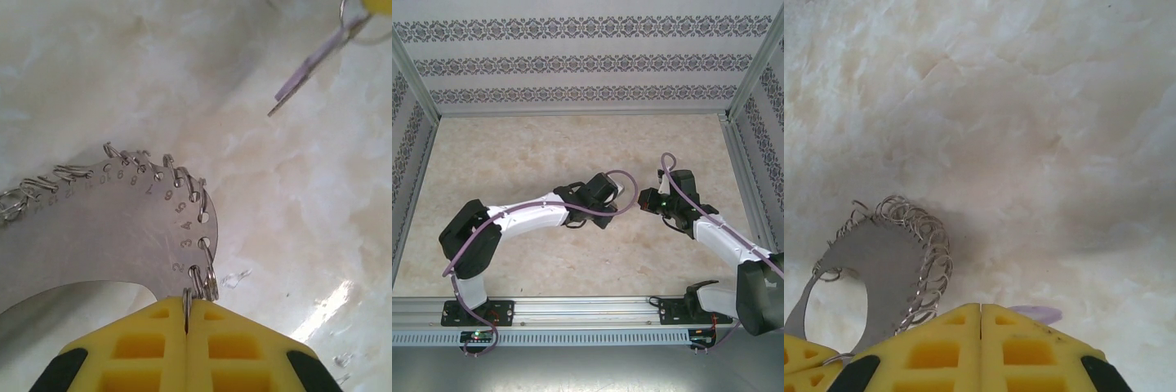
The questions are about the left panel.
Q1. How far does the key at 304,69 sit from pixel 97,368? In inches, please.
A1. 7.5 in

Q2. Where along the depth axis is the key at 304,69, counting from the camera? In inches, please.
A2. 7.6 in

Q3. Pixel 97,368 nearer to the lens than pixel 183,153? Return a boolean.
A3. True

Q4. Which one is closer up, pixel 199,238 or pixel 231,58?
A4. Pixel 199,238

